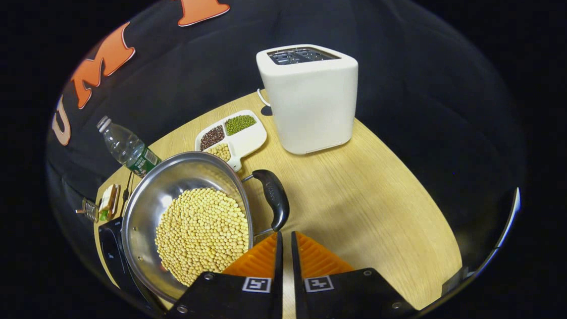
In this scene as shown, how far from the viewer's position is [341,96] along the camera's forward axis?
0.17 meters

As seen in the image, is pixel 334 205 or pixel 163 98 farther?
pixel 163 98

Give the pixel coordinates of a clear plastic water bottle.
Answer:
(125, 148)

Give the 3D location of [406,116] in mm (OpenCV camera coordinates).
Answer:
(481, -196, 483)

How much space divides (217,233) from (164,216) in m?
0.14

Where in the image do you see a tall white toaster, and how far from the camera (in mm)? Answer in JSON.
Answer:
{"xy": [312, 97], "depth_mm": 168}

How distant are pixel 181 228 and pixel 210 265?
9.2 cm

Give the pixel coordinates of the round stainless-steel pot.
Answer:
(147, 213)

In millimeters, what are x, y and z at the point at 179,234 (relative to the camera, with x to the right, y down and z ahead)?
(-172, 138, 200)

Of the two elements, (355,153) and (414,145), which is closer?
(355,153)

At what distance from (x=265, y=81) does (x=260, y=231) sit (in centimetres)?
20.9

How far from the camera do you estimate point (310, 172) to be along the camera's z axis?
0.776 feet

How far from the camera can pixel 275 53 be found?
0.24m

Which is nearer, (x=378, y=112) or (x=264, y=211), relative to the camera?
(x=264, y=211)

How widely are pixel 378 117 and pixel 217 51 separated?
0.67m

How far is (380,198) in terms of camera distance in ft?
0.60

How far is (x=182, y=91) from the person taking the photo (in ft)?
1.38

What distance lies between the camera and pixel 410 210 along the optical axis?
0.519 feet

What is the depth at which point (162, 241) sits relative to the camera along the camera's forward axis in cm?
19.3

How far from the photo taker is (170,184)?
24.3cm
